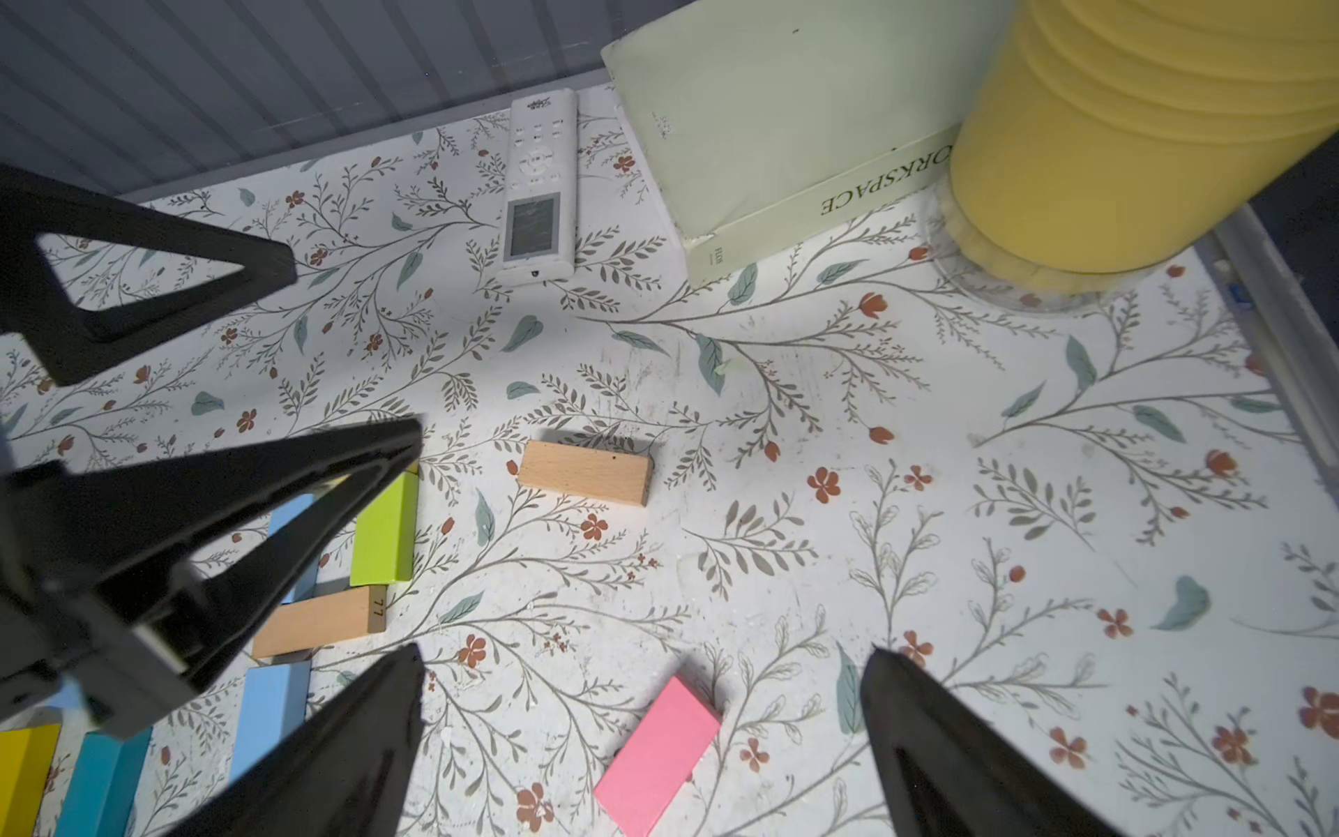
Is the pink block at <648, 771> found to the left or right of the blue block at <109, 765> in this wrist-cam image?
right
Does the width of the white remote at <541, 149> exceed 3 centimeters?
Yep.
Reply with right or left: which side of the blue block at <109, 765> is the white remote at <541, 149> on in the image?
right
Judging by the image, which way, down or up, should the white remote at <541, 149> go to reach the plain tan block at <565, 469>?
down
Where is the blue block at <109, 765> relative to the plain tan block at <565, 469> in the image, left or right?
left
